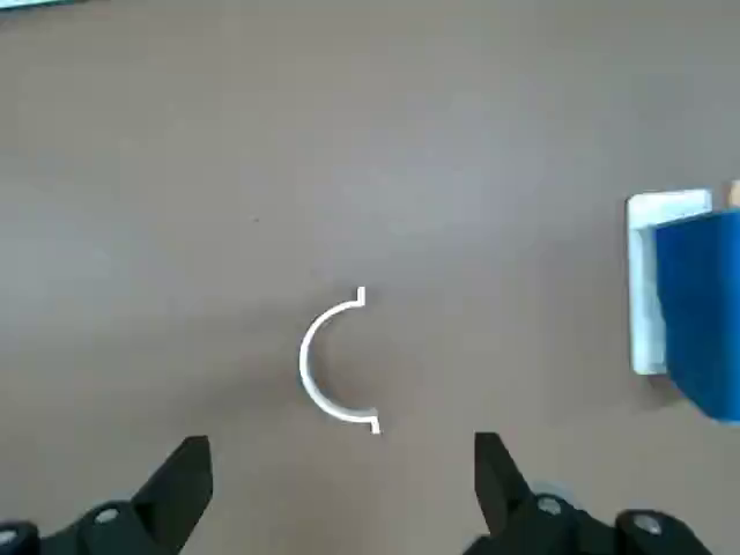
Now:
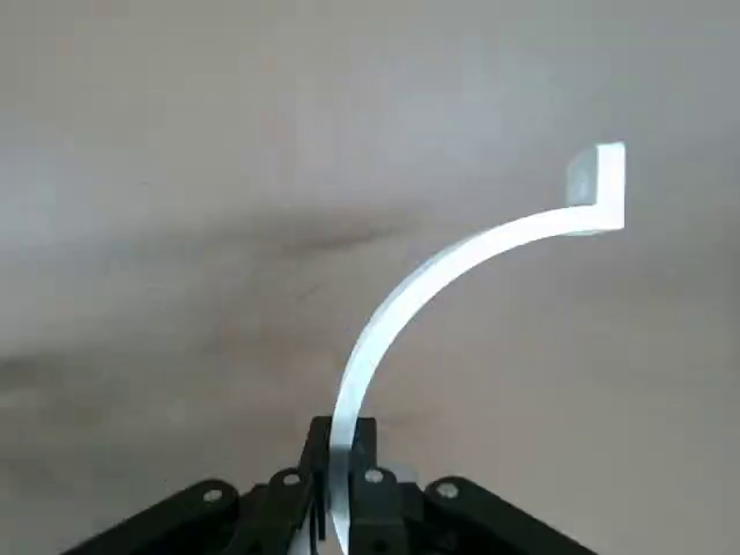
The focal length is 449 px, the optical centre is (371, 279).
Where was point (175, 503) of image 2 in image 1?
on the gripper
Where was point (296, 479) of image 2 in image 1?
on the gripper
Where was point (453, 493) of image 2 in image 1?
on the gripper
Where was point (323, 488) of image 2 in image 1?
on the gripper
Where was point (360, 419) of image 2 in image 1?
on the gripper
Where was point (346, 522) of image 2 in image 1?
moved
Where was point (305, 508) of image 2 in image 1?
on the gripper
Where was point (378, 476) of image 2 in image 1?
on the gripper
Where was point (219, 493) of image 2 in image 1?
on the gripper
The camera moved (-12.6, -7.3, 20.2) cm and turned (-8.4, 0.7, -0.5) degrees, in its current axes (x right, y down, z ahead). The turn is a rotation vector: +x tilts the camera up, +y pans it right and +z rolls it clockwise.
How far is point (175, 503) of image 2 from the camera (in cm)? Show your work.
Match in image 1: it moves with the camera, so can't triangulate
Depth ≈ 10.0 cm
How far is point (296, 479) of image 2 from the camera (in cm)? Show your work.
Match in image 1: it moves with the camera, so can't triangulate
Depth ≈ 10.8 cm
